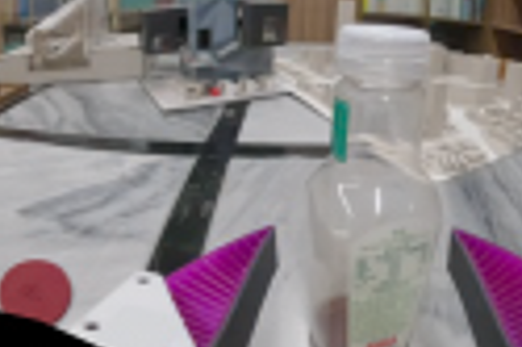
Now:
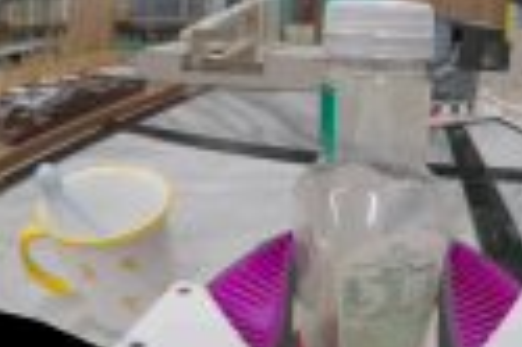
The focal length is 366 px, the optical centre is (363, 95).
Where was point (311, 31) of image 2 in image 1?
hidden
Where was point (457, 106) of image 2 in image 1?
[245, 83]
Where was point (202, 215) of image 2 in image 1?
out of view
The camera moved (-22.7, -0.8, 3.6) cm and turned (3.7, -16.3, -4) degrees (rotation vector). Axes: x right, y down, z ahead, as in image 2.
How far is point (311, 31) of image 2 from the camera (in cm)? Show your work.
Same point in image 1: hidden, so can't triangulate
Depth by eye ≈ 243.8 cm
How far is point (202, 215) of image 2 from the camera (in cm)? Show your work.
Same point in image 1: out of view, so can't triangulate
Depth by eye ≈ 33.4 cm
